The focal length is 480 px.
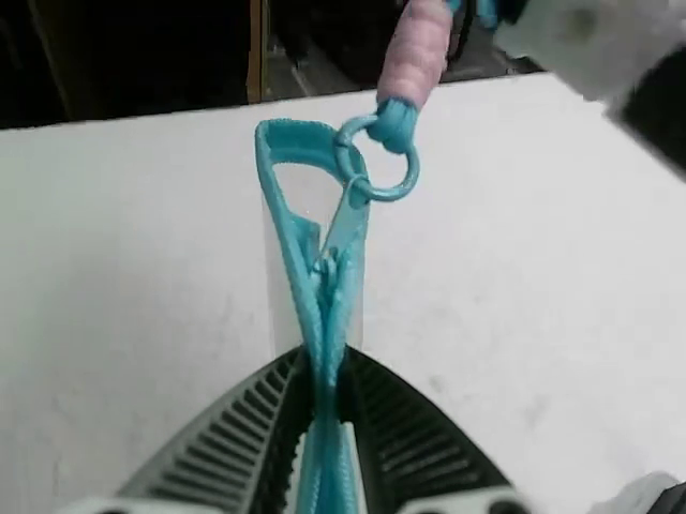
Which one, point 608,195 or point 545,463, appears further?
point 608,195

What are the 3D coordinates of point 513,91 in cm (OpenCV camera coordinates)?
(20.3, -19.2, 57.7)

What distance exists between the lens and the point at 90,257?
1.344ft

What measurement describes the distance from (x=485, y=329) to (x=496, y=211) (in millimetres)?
130

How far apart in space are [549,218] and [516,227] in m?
0.036

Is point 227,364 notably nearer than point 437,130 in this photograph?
Yes

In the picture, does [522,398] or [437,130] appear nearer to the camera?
[522,398]

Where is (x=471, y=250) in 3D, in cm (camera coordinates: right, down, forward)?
(11.6, -0.3, 43.7)

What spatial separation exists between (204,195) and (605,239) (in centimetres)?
37.7

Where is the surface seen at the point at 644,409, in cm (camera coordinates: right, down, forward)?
(22.4, 11.6, 36.1)

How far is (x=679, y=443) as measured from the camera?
1.136ft

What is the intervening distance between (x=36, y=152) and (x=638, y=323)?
0.573m

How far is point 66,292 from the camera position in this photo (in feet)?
1.277

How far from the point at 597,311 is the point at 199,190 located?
369 mm

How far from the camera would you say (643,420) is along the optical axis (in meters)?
0.356

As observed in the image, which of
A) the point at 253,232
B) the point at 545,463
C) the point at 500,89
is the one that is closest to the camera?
the point at 545,463

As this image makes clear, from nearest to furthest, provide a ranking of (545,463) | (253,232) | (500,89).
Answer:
(545,463), (253,232), (500,89)

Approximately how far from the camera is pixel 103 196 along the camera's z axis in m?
0.449

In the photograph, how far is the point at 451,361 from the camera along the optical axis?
0.374 meters

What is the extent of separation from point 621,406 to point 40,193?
1.711 feet

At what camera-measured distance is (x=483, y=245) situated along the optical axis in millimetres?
442

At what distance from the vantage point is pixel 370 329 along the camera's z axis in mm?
386

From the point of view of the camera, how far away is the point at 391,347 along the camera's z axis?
379 mm
